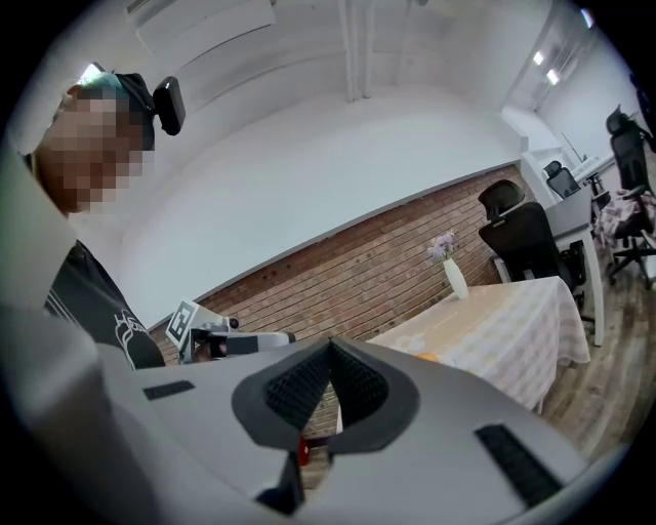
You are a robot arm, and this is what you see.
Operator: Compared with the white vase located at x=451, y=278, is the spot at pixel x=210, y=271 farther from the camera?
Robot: Yes
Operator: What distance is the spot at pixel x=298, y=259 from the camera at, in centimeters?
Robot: 109.0 cm
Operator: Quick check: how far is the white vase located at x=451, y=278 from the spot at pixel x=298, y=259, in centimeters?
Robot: 94.5 cm
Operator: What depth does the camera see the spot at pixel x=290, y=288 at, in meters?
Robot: 1.055 m
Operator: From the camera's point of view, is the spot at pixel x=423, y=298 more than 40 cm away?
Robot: Yes
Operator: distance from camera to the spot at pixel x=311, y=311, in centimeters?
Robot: 101.1 cm
